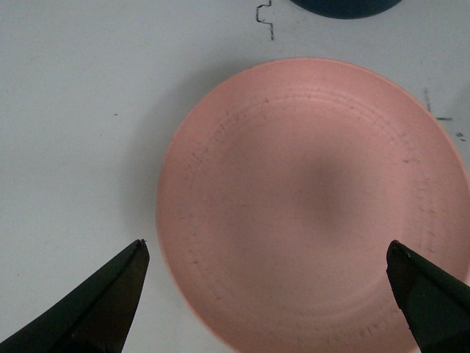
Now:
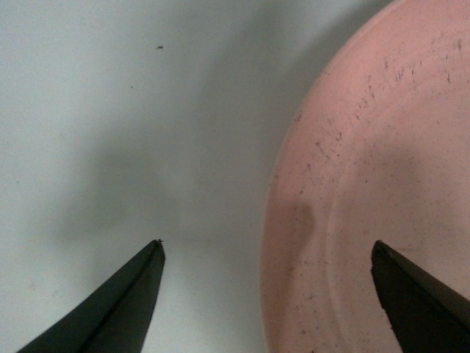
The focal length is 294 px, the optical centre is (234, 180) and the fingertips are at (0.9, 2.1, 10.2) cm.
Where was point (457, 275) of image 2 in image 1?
[274, 217]
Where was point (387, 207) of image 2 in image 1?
[235, 184]
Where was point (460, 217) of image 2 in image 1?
[275, 186]
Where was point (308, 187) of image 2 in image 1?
[188, 176]
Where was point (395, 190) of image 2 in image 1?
[239, 175]
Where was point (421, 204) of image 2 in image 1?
[253, 181]
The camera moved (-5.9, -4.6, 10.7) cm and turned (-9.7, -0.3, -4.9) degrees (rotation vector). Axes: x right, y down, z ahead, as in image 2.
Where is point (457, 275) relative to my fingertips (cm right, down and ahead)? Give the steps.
In image 1: (274, 217)
Lens distortion: small
With the camera's turn undone = (274, 217) rotated by (9.7, 0.3, 4.9) degrees = (274, 170)
Disparity in x = 274 - 457 = -183 px
Pixels from centre = 274 - 234 = 40 px
Depth = (focal length * move right - pixels from centre * move ahead) / disparity = (294 * (-5.9) - 40 * 10.7) / (-183) = (-1734.6 - 428) / (-183) = -2162.6 / (-183) = 11.8 cm
Right of the camera ~ 9.1 cm
Down from the camera ~ 3.8 cm
From the fingertips = (right, down, depth) - fingertips = (9.1, 3.8, 11.8) - (0.9, 2.1, 10.2) = (8.2, 1.7, 1.6) cm
Between the fingers? no
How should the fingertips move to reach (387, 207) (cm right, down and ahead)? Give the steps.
In image 1: (235, 184)
Lens distortion: small
With the camera's turn undone = (235, 184) rotated by (9.7, 0.3, 4.9) degrees = (238, 134)
Disparity in x = 238 - 387 = -149 px
Pixels from centre = 238 - 234 = 4 px
Depth = (focal length * move right - pixels from centre * move ahead) / disparity = (294 * (-5.9) - 4 * 10.7) / (-149) = (-1734.6 - 42.8) / (-149) = -1777.4 / (-149) = 11.9 cm
Right of the camera = (x - centre x) * depth / focal length = (387 - 234) * 11.9 / 294 = 6.2 cm
Down from the camera = (y - centre y) * depth / focal length = (207 - 180) * 11.9 / 294 = 1.1 cm
From the fingertips = (right, down, depth) - fingertips = (6.2, 1.1, 11.9) - (0.9, 2.1, 10.2) = (5.3, -1.0, 1.7) cm
Between the fingers? no
